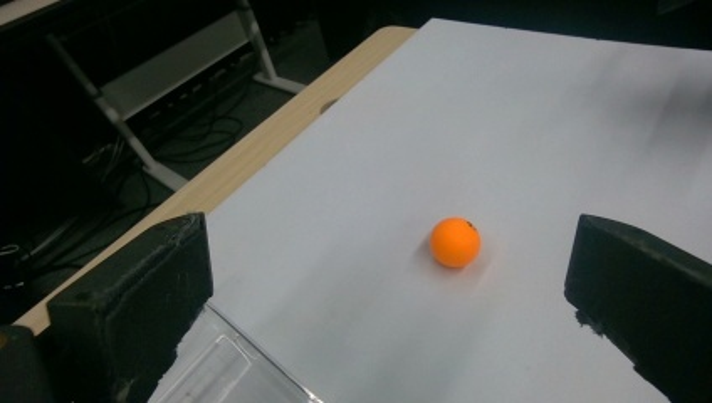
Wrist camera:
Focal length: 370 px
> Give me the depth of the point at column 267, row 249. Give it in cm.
36.2 centimeters
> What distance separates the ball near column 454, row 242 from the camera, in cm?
28.5 centimeters
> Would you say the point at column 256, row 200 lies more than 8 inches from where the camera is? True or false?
true
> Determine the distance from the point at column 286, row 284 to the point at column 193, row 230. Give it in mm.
264 millimeters
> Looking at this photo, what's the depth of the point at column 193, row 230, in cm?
7.9 centimeters
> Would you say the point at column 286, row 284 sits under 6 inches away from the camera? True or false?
false
